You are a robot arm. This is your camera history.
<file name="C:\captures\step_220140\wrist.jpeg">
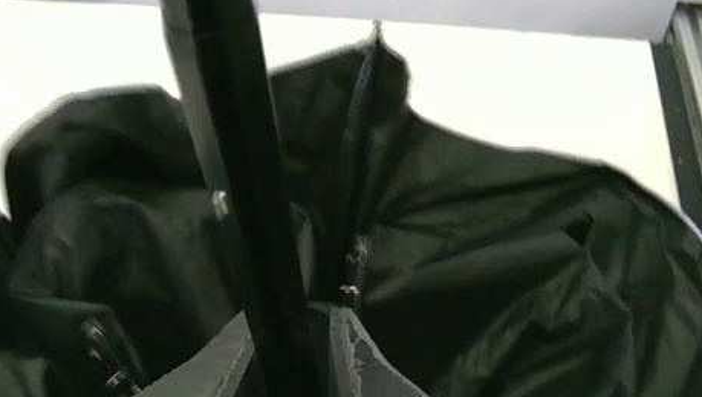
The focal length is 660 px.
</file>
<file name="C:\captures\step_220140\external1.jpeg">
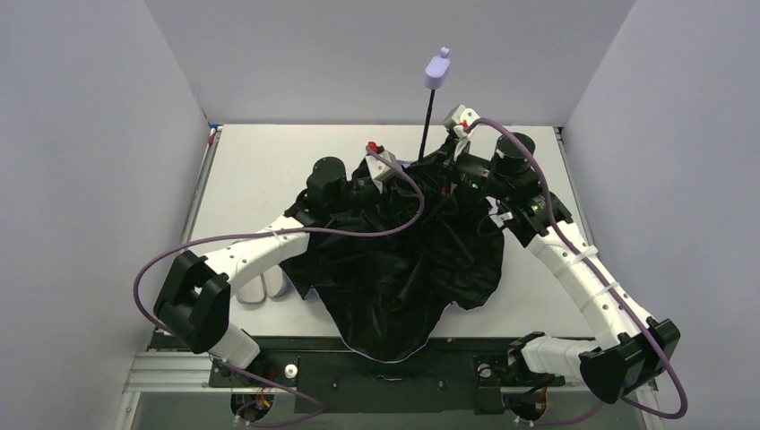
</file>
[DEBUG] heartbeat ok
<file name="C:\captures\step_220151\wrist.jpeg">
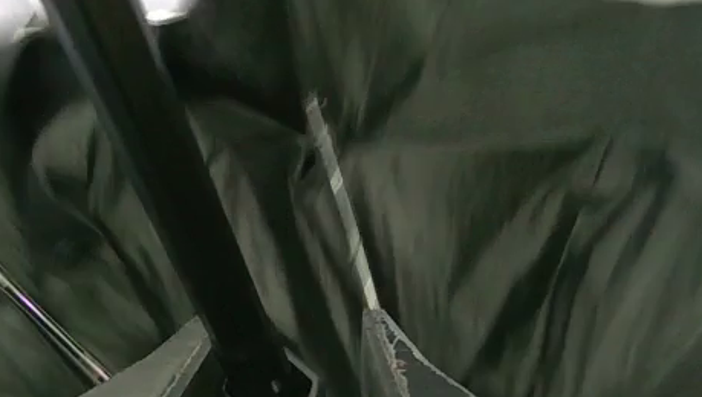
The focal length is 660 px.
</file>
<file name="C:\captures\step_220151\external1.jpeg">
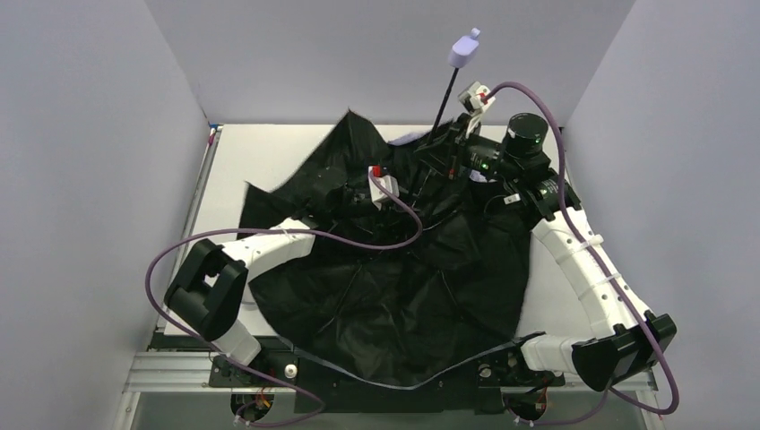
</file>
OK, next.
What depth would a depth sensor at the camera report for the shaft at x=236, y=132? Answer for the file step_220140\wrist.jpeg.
Roughly 8.4 centimetres from the viewpoint.
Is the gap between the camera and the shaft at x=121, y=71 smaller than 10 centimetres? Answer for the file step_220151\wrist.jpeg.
yes
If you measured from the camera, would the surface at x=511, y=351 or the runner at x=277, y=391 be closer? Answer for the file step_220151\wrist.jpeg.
The runner at x=277, y=391.
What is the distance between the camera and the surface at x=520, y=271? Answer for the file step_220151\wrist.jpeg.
Estimated at 27.2 centimetres.
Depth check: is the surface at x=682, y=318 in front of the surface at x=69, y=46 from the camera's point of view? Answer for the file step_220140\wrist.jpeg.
yes
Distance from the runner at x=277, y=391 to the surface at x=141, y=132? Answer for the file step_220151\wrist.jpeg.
It's about 5.1 centimetres.
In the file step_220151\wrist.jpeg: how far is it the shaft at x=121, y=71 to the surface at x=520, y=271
Approximately 22.2 centimetres.
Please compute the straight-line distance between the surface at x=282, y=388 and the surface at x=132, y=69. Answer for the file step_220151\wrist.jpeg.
roughly 5.9 centimetres
